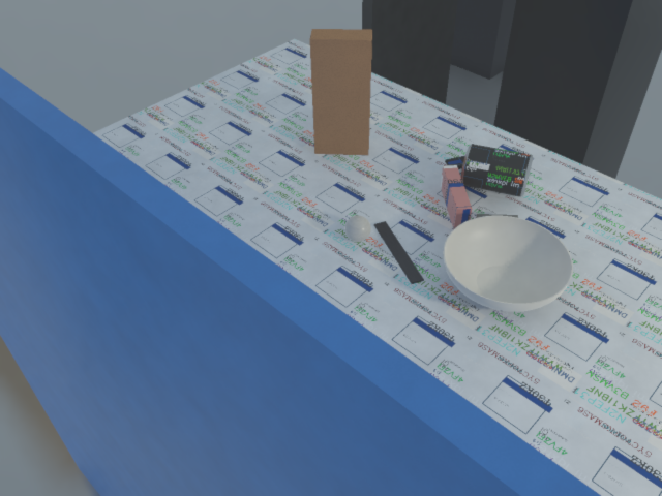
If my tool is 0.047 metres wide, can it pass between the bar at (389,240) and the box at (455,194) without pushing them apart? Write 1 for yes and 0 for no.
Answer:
1
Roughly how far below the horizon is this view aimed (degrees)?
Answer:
Approx. 44°
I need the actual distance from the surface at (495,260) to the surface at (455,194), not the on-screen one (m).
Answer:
Approx. 0.132 metres
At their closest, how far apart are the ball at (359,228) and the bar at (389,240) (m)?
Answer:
Approx. 0.020 metres
